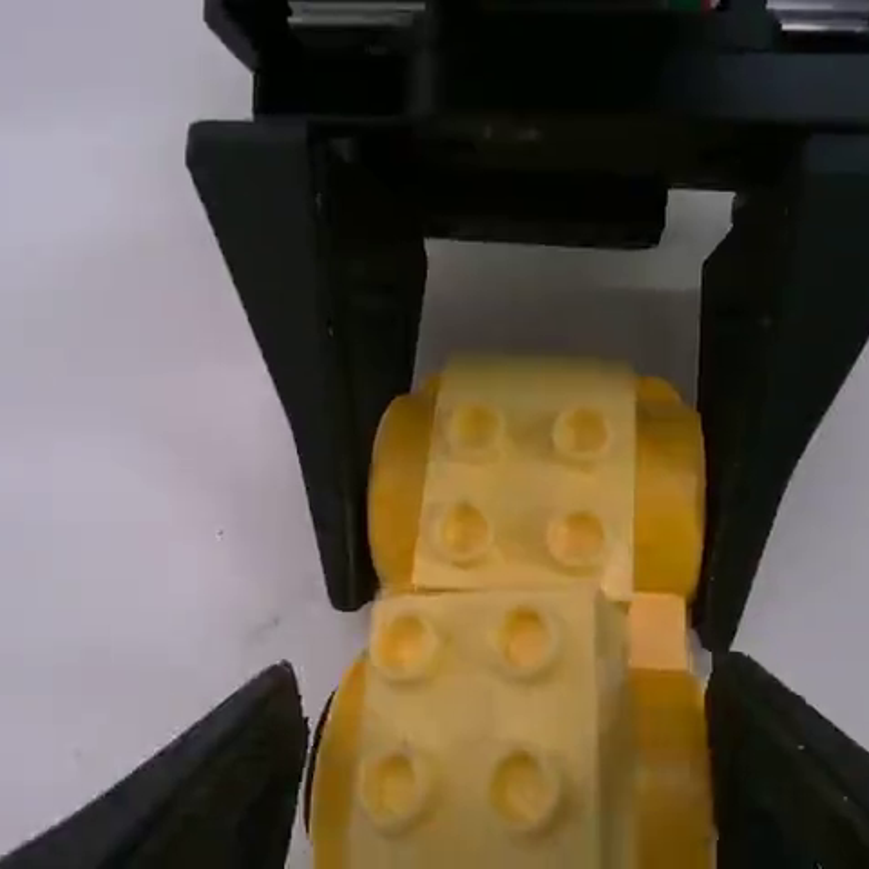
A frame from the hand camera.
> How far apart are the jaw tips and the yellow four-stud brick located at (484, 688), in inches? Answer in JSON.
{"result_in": 0.3}
